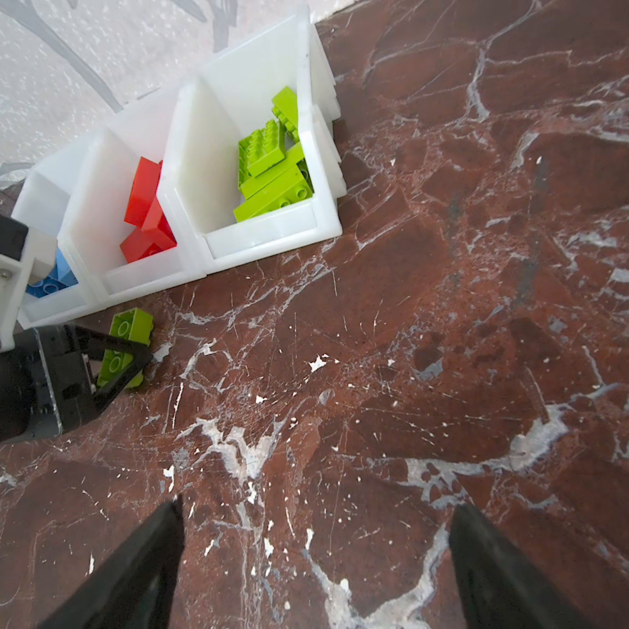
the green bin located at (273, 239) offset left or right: Left by 2.5 centimetres
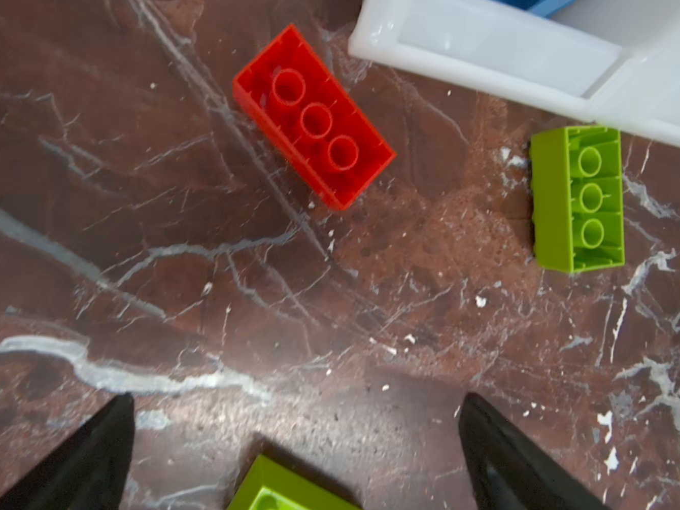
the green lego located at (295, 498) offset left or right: Right by 0.1 centimetres
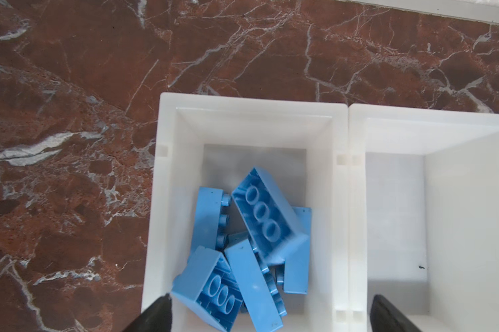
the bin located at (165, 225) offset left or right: Left by 6.1 centimetres
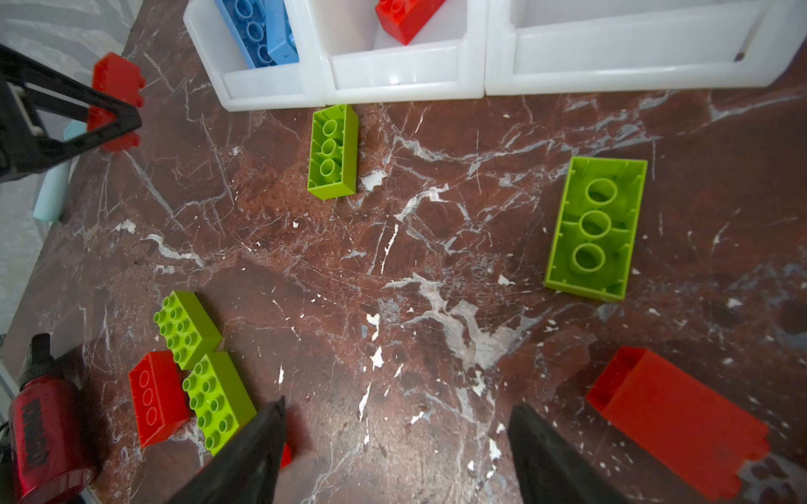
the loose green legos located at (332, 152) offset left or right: Left by 4.3 centimetres
